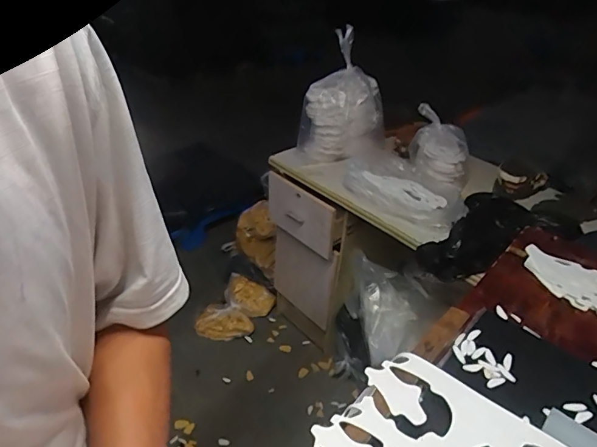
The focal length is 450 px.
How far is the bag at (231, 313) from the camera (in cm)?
188.8
